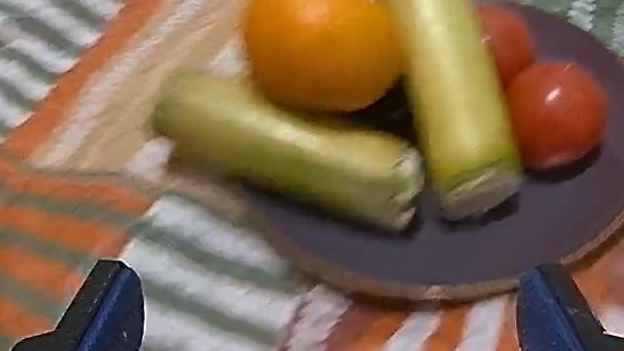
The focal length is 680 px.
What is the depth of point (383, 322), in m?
0.240
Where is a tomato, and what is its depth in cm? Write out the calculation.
Position in the image: (553, 98)
Edge pixels: (545, 62), (573, 161)
Span in the image = √((573 - 545)² + (161 - 62)²) = 103 px
Physical span ≈ 4.3 cm
Depth = focal length × physical span / span in the image = 680 × 4.3 / 103 = 28.4 cm
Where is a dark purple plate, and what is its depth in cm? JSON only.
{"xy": [560, 216], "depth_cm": 25.7}
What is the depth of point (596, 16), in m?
0.391
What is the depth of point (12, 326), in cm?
23.9
